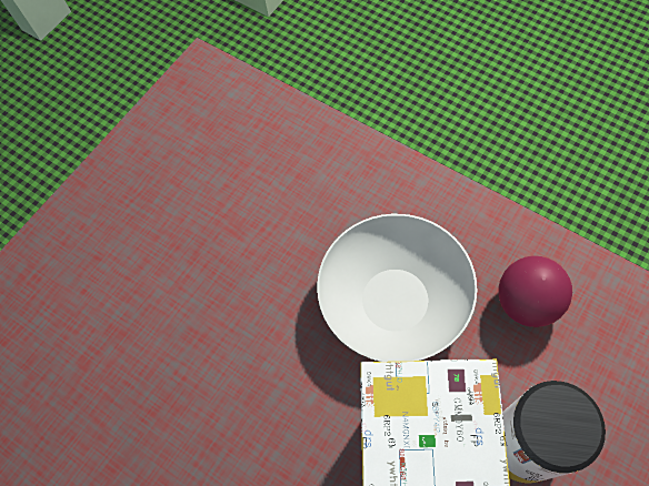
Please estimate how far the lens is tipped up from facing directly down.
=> 25°.
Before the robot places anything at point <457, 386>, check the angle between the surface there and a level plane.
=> 0°.
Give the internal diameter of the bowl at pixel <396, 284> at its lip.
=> 14.4 cm.
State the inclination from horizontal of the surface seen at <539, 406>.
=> 0°.
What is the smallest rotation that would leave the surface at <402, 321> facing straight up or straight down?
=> 0°.
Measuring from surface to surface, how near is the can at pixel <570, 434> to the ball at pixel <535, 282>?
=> 7.0 cm.
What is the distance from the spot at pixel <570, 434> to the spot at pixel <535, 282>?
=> 15.0 cm.
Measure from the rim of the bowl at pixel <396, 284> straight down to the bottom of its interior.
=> 4.2 cm.
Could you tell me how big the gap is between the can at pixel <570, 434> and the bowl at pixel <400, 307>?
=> 7.1 cm.
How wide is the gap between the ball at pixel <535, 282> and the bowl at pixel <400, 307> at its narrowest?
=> 2.4 cm.
